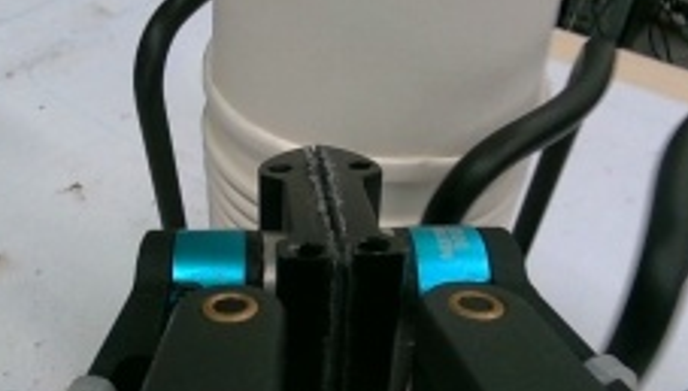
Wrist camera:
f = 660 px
Checking pixel (186, 140) against pixel (156, 65), the one with less depth is pixel (156, 65).
The estimated depth of pixel (674, 104) from the camera is 14 inches.
From the viewpoint of this photo, pixel (40, 71) is 14 inches away.
In this image, the depth of pixel (37, 180) is roughly 11 inches.
The depth of pixel (77, 43) is 15 inches.
